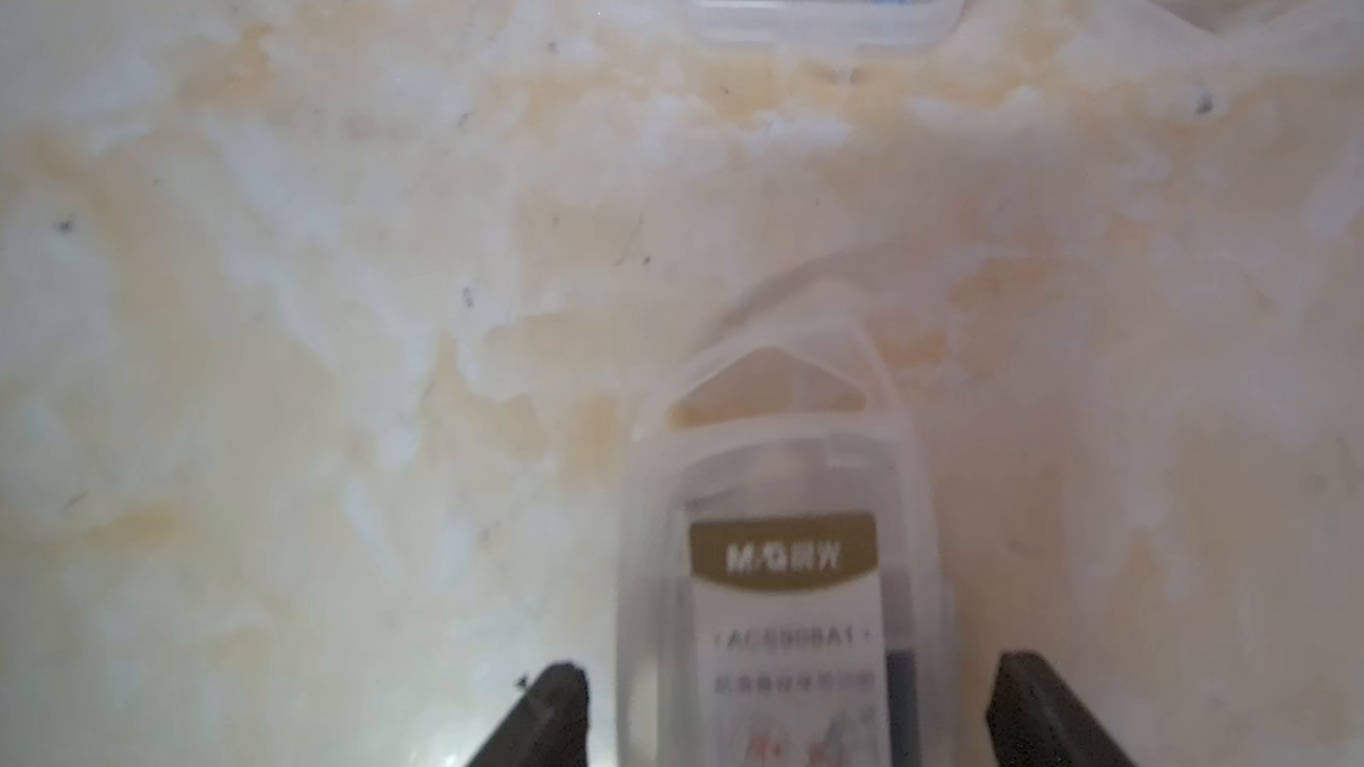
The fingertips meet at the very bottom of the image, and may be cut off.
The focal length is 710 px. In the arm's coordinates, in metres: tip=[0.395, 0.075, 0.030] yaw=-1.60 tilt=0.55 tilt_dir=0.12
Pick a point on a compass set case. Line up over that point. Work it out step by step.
Compass set case: pixel (785, 566)
Going straight down, the gripper lands at: (785, 727)
Offset right in the picture ~ 0.000 m
Offset up in the picture ~ 0.022 m
Picture right, in the arm's axes = (cos(yaw), sin(yaw)) = (cos(-1.60), sin(-1.60)) = (-0.029, -1.000)
Picture up, in the arm's axes = (-sin(yaw), cos(yaw)) = (1.000, -0.029)
Move = offset right * picture right + offset up * picture up = 0.000 * (-0.029, -1.000) + 0.022 * (1.000, -0.029) = (0.022, -0.001) m
Target = tip + move = (0.395, 0.075) + (0.022, -0.001) = (0.417, 0.074) m
Distance to move = sqrt(0.022**2 + (-0.001)**2) = 0.022 m
Lined up to begin with (within 0.02 m)? 0.022 >= 0.02, so no
